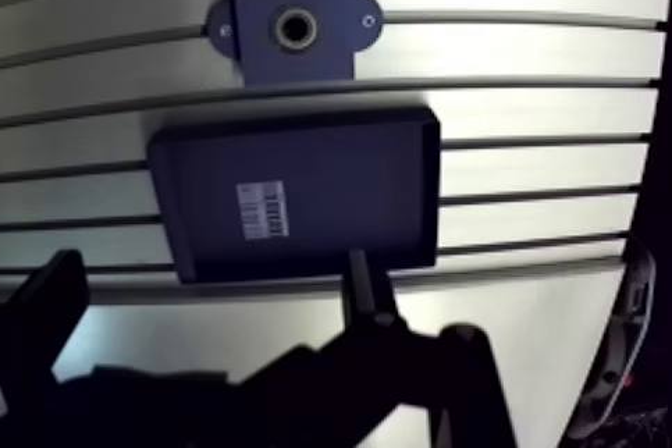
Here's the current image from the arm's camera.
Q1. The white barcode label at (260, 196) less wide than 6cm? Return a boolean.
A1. true

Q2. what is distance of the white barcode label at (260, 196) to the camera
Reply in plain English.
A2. Relative to the camera, the white barcode label at (260, 196) sits at a depth of 41.4cm.

